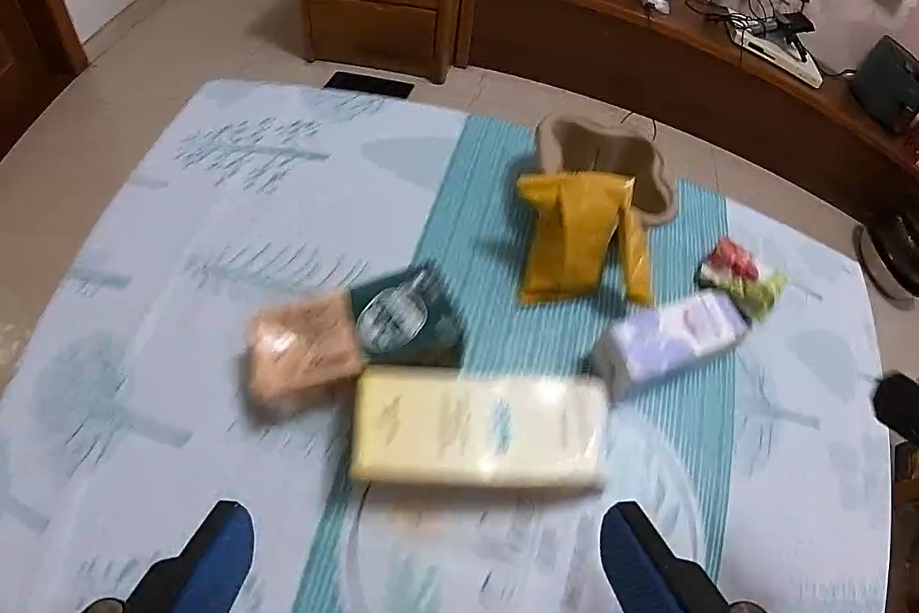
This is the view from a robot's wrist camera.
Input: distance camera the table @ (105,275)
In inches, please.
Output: It's roughly 12.1 in from the lens.
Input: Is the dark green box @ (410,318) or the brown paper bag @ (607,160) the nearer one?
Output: The nearer one is the dark green box.
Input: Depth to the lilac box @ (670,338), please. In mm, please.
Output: The depth is 265 mm.
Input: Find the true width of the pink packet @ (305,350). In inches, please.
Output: Maybe 2.3 in.
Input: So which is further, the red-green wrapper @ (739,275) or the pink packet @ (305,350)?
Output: The red-green wrapper is more distant.
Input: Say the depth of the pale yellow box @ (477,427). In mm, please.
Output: 233 mm, roughly.
